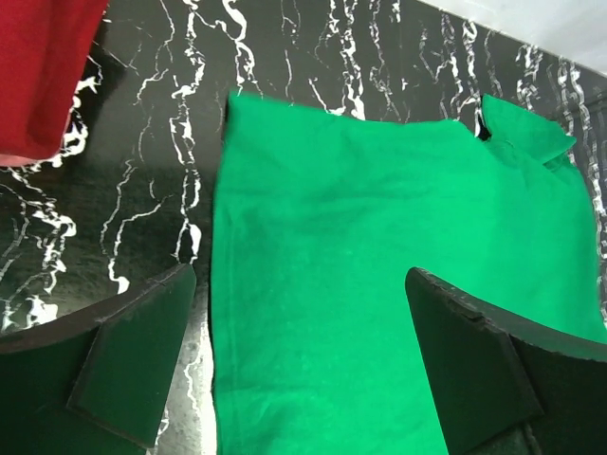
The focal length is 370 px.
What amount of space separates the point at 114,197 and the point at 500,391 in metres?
0.311

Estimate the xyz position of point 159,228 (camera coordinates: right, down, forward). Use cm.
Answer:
(-12.6, -0.2, 32.0)

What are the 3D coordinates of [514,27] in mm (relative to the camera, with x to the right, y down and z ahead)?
(317, -309, 552)

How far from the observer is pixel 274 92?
38.5 cm

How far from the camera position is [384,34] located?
0.461 meters

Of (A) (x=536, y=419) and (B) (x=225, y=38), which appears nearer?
(A) (x=536, y=419)

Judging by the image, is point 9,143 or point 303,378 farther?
point 303,378

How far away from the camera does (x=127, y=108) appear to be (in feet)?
1.055

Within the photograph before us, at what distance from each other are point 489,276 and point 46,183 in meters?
0.463

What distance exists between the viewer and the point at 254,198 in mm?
355

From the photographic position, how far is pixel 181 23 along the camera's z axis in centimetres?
35.2

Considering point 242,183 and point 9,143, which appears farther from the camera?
point 242,183

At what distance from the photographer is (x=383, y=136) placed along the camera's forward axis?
0.416 metres

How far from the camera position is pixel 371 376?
1.171 ft

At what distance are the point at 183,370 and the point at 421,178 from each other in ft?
1.005

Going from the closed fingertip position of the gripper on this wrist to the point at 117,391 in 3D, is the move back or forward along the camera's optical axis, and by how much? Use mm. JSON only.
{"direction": "back", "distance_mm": 60}

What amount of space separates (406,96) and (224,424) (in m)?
0.416

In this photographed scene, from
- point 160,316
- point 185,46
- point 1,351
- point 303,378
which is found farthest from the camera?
point 185,46

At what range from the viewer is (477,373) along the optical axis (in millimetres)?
92

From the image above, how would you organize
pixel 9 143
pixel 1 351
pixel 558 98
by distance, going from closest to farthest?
pixel 1 351 → pixel 9 143 → pixel 558 98

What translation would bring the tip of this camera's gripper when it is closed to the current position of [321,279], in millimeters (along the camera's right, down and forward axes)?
(18, 25, 194)

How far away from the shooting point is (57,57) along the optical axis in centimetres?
23.7

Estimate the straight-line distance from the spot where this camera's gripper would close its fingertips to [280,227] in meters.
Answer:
0.196

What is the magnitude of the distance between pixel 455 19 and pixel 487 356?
575 millimetres

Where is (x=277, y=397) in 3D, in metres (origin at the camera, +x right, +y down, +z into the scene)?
(-0.025, 0.149, 0.330)

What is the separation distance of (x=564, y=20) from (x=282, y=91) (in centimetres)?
46.2

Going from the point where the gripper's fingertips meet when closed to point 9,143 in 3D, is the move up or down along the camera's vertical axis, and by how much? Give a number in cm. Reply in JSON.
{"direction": "up", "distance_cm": 6.8}
